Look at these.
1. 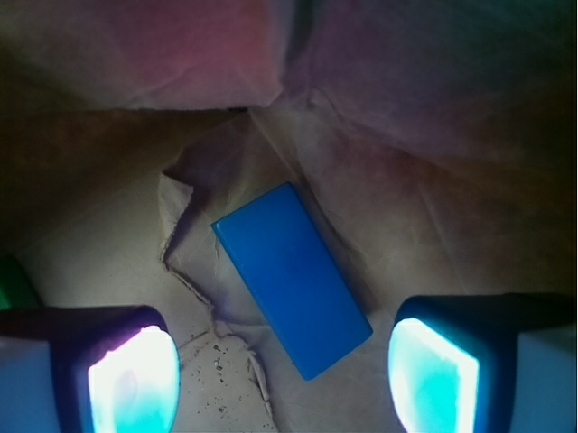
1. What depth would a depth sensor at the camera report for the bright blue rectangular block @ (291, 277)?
The bright blue rectangular block @ (291, 277) has a depth from the camera of 0.11 meters.
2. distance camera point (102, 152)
The camera is separated from point (102, 152) by 0.12 meters.
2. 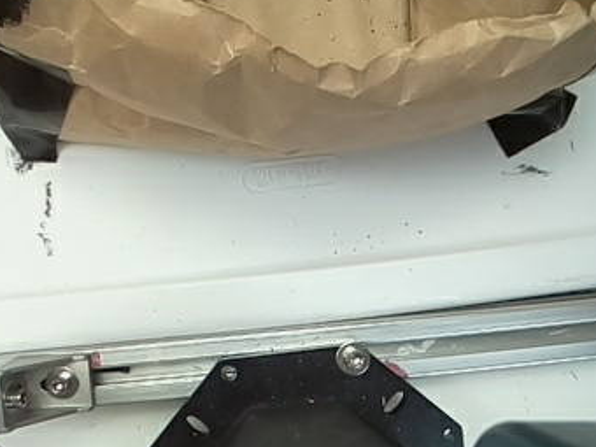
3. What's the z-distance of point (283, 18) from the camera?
The distance between the camera and point (283, 18) comes out to 0.30 meters.
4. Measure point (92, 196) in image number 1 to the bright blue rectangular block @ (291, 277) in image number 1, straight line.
Measured point to point, point (92, 196) in image number 1 and the bright blue rectangular block @ (291, 277) in image number 1 are 0.09 meters apart.
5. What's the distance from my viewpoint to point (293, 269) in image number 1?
The camera is separated from point (293, 269) in image number 1 by 0.11 meters.
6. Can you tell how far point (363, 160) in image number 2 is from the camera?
The depth of point (363, 160) in image number 2 is 0.31 meters.
